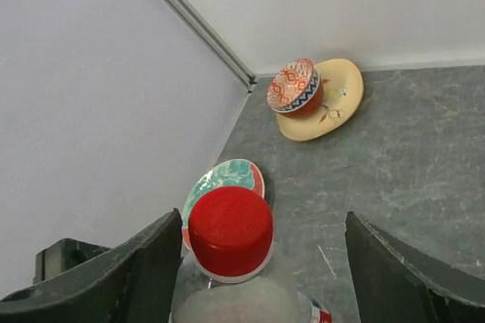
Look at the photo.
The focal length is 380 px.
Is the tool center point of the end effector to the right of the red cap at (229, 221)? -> yes
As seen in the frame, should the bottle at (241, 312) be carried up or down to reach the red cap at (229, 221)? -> up
